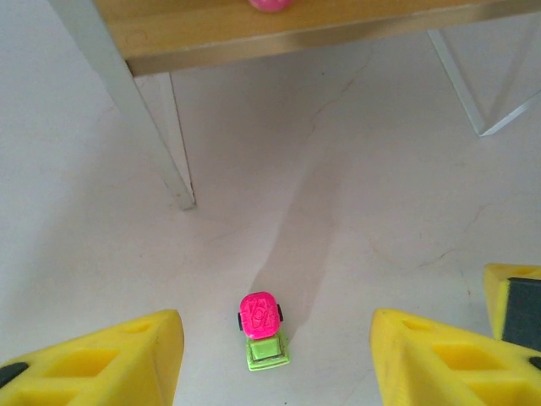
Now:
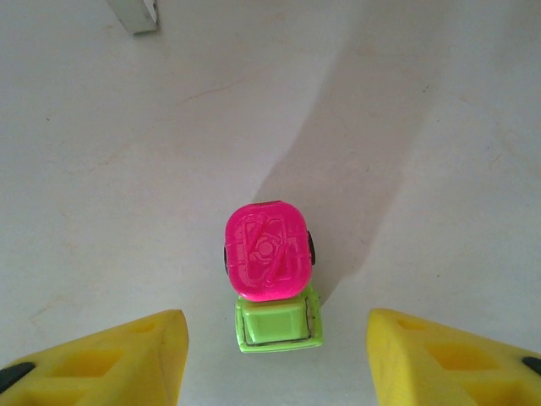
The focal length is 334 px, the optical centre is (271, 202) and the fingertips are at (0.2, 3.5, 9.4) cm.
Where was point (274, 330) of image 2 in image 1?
[265, 351]
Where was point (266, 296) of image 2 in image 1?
[261, 335]
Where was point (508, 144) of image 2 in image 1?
[376, 249]
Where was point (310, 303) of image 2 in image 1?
[281, 339]
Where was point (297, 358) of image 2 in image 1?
[278, 373]
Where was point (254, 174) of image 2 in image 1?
[249, 277]
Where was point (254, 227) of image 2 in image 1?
[253, 304]
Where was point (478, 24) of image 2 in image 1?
[354, 190]
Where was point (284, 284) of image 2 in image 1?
[268, 329]
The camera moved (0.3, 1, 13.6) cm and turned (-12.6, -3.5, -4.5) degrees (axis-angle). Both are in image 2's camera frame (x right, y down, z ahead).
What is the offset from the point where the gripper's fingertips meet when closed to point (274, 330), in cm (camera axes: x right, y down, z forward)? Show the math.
Same point in image 1: (265, 351)
Lens distortion: small
Without the rotation = (265, 351) rotated by (12.6, 3.5, 4.5) degrees = (277, 270)
Disparity in y = 270 − 330 = -60 px
Pixels from centre = 270 − 202 = 68 px
Depth = (focal length × move down − pixels from centre × move ahead) / disparity = (334 × 1 − 68 × 13.6) / (-60) = (334 − 924.8) / (-60) = -590.8 / (-60) = 9.8 cm
Right of the camera = (x − centre x) × depth / focal length = (274 − 271) × 9.8 / 334 = 0.1 cm
Down from the camera = (y − centre y) × depth / focal length = (330 − 202) × 9.8 / 334 = 3.8 cm
From the fingertips = (right, down, depth) − fingertips = (0.1, 3.8, 9.8) − (0.2, 3.5, 9.4) = (-0.1, 0.3, 0.4) cm
Between the fingers? yes
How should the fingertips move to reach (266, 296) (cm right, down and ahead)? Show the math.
Same point in image 1: (261, 335)
Lens distortion: small
Without the rotation = (261, 335) rotated by (12.6, 3.5, 4.5) degrees = (274, 255)
Disparity in y = 255 − 296 = -41 px
Pixels from centre = 255 − 202 = 53 px
Depth = (focal length × move down − pixels from centre × move ahead) / disparity = (334 × 1 − 53 × 13.6) / (-41) = (334 − 720.8) / (-41) = -386.8 / (-41) = 9.4 cm
Right of the camera = (x − centre x) × depth / focal length = (266 − 271) × 9.4 / 334 = -0.1 cm
Down from the camera = (y − centre y) × depth / focal length = (296 − 202) × 9.4 / 334 = 2.6 cm
From the fingertips = (right, down, depth) − fingertips = (-0.1, 2.6, 9.4) − (0.2, 3.5, 9.4) = (-0.3, -0.9, 0.0) cm
Between the fingers? yes
